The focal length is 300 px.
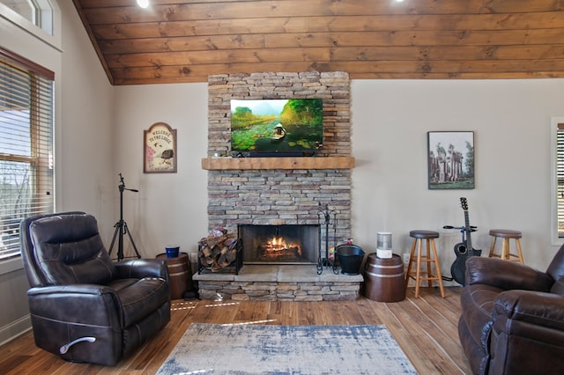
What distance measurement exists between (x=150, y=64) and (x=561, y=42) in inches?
195

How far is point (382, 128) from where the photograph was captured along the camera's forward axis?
379cm

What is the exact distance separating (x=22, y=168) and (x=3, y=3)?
4.47 feet

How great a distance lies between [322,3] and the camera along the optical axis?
3176 millimetres

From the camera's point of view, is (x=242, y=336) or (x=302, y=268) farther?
(x=302, y=268)

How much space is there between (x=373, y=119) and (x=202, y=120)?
2.20m

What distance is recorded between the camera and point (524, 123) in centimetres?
375

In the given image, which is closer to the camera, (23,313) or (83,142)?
(23,313)

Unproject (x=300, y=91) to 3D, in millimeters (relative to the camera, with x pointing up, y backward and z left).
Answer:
(1211, -3760, -240)

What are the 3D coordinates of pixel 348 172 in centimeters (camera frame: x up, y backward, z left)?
(18, -377, -84)

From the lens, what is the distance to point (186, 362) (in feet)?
7.00

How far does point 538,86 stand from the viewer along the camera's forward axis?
3.75 meters

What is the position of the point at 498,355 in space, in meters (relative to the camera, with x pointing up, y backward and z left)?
(-0.93, -1.64, -1.19)

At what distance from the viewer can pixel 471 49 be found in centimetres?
353

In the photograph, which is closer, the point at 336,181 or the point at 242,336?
the point at 242,336

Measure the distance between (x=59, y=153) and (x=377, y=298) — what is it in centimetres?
370

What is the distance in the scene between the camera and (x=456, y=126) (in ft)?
12.4

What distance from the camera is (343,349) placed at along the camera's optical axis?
2.29 m

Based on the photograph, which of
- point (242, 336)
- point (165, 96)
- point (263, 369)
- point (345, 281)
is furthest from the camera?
point (165, 96)

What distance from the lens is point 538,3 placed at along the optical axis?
314 cm

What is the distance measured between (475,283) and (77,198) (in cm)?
393

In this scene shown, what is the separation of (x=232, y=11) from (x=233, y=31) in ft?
0.67

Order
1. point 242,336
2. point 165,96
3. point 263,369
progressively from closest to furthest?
point 263,369
point 242,336
point 165,96
